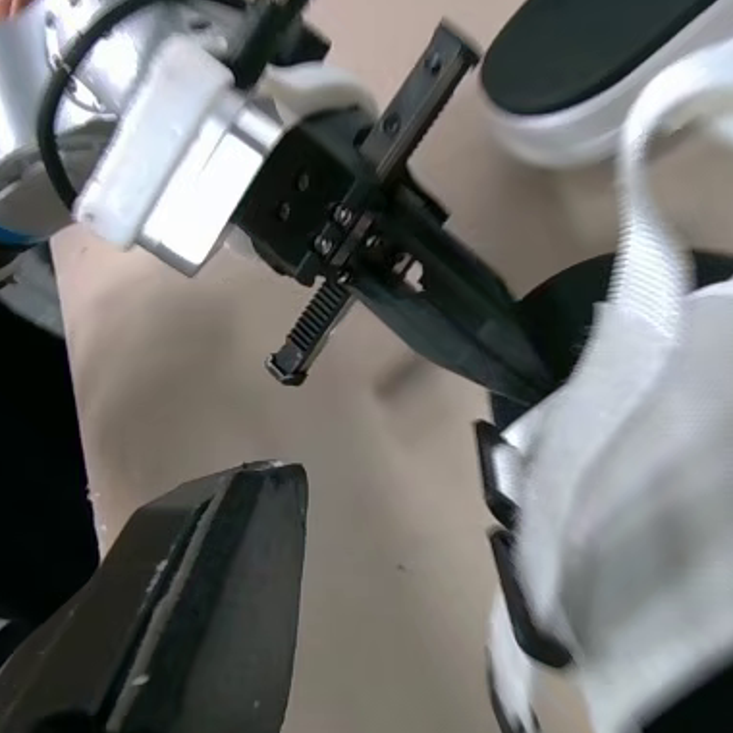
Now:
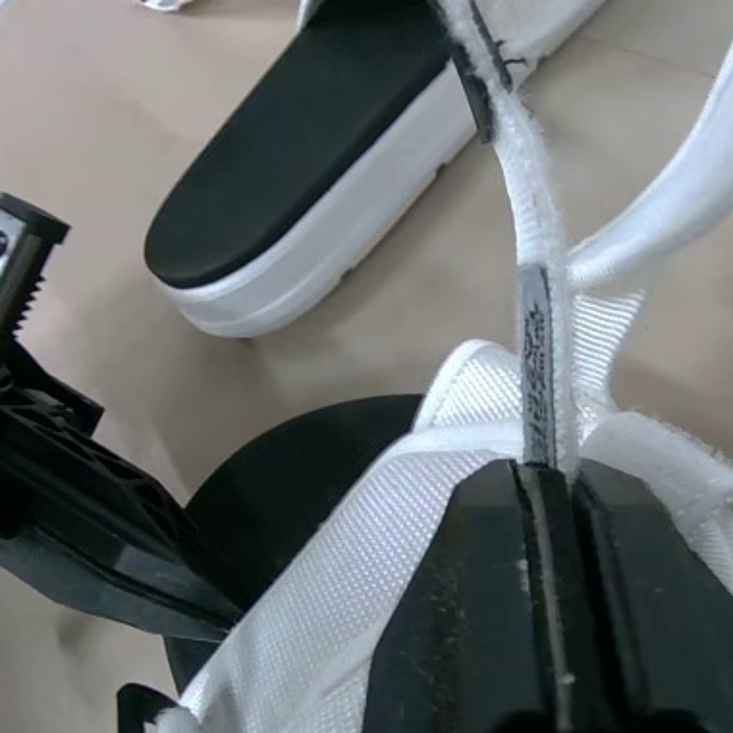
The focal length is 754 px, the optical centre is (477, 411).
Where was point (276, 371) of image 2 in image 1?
[574, 205]
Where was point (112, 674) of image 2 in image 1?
[425, 423]
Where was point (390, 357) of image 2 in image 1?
[691, 205]
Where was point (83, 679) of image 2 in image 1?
[396, 426]
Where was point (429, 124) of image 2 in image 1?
out of view
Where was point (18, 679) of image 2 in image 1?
[342, 417]
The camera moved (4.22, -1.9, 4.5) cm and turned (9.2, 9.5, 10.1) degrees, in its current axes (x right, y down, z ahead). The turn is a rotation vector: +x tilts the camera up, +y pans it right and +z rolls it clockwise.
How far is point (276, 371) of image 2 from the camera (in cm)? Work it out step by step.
Same point in image 1: (574, 205)
Lens distortion: small
Without the rotation = (574, 205) rotated by (-9.2, -9.5, -10.1) degrees = (422, 328)
Parallax in x = 422 − 276 = 146 px
Pixels from centre = 422 − 477 = -55 px
Depth = (focal length × move right − pixels from centre × move ahead) ÷ parallax = (754 × 4.22 − (-55) × 4.5) ÷ 146 = (3181.88 − (-247.5)) ÷ 146 = 3429.38 ÷ 146 = 23.5 cm
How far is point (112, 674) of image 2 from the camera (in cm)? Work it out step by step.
Same point in image 1: (425, 423)
Lens distortion: small
Without the rotation = (425, 423) rotated by (-9.2, -9.5, -10.1) degrees = (309, 568)
Parallax in x = 309 − 112 = 197 px
Pixels from centre = 309 − 477 = -168 px
Depth = (focal length × move right − pixels from centre × move ahead) ÷ parallax = (754 × 4.22 − (-168) × 4.5) ÷ 197 = (3181.88 − (-756)) ÷ 197 = 3937.88 ÷ 197 = 20.0 cm
